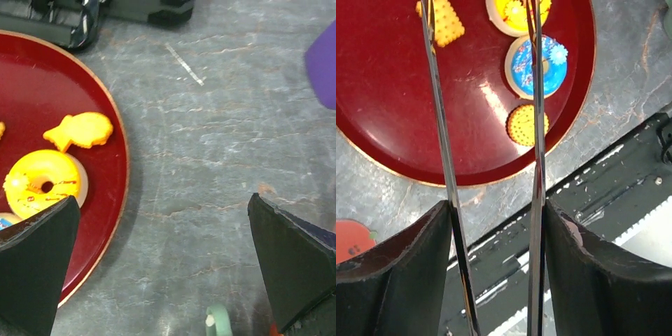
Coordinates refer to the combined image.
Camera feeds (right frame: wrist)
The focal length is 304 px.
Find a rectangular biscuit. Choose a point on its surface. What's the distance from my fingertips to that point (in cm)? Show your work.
Where the fingertips would meet: at (496, 206), depth: about 14.9 cm
Rectangular biscuit: at (445, 24), depth: about 31.0 cm
Ahead = object depth - fingertip depth = 31.0 - 14.9 = 16.1 cm
Right of the fingertips: about -5.4 cm
Down from the fingertips: about -16.7 cm
Straight-line distance = sqrt(ahead^2 + right^2 + down^2) = sqrt(16.1^2 + (-5.4)^2 + (-16.7)^2) = 23.8 cm
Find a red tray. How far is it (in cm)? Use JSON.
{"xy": [360, 106], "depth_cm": 31.3}
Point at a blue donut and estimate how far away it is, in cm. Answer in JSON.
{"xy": [555, 73], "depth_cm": 32.6}
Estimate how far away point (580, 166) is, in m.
0.399
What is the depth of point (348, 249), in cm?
34.0
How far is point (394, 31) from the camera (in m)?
0.307
